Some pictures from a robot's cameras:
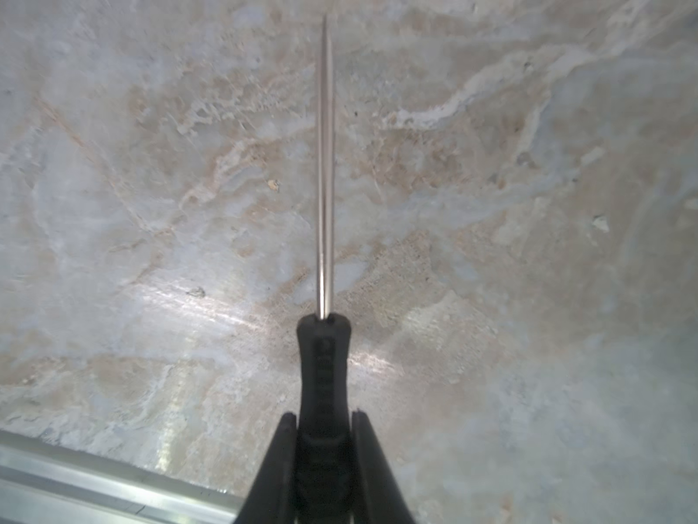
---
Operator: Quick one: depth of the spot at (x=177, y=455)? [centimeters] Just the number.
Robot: 14.6
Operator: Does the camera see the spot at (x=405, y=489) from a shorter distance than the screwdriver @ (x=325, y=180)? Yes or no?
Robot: no
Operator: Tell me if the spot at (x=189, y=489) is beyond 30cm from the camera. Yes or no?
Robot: no
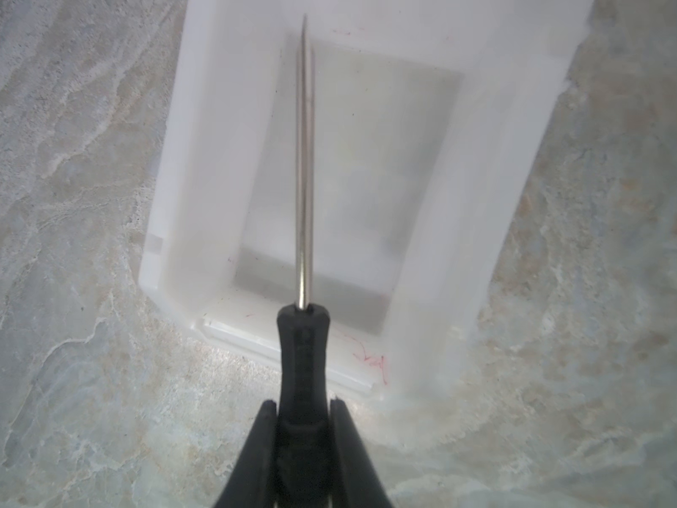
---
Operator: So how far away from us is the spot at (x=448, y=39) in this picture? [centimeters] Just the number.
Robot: 15.9
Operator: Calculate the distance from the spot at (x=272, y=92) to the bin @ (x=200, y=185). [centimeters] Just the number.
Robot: 7.7
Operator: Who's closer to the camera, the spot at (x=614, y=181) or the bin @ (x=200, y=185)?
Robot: bin @ (x=200, y=185)
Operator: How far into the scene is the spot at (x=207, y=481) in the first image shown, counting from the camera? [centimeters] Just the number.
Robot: 14.9
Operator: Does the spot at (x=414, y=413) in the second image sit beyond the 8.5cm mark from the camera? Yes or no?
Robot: yes
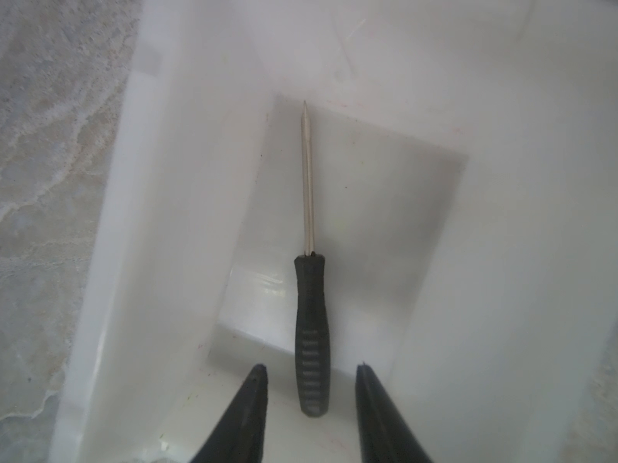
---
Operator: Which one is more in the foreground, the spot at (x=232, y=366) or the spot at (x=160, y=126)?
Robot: spot at (x=160, y=126)
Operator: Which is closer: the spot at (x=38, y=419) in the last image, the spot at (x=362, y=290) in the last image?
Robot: spot at (x=362, y=290) in the last image
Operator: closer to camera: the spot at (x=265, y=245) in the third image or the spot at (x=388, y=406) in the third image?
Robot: spot at (x=388, y=406) in the third image
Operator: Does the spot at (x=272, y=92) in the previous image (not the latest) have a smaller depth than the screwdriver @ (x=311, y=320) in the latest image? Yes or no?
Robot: no
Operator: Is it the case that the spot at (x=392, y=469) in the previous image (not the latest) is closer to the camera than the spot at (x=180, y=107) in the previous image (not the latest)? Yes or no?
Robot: no
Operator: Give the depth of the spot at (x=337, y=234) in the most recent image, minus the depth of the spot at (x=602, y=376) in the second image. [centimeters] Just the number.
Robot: -4.2
